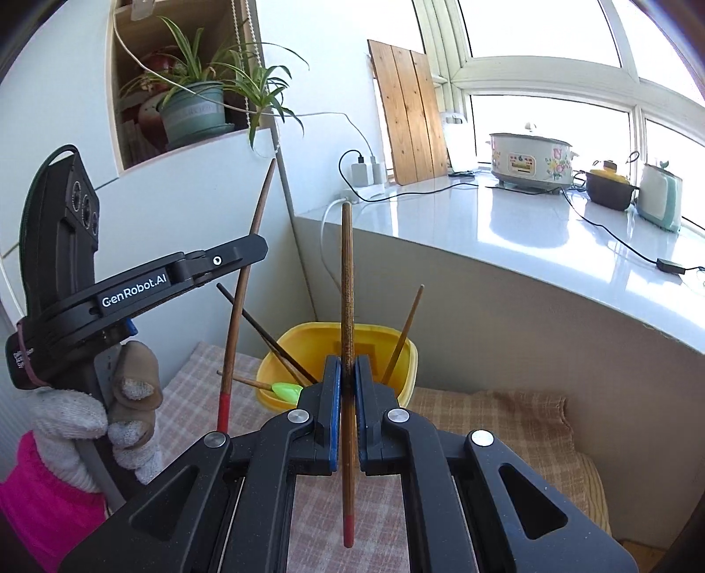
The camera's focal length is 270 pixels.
viewer distance to the red-tipped chopstick near column 347, row 309: 0.138 m
the yellow bin near column 375, row 341 distance from lens: 0.284 m
the point at column 339, row 486 depth value: 0.249 m
nearer of the point at column 524, row 344 and the point at column 403, row 457: the point at column 403, row 457
the point at column 420, row 255 compared to the point at column 358, row 134, nearer: the point at column 420, row 255
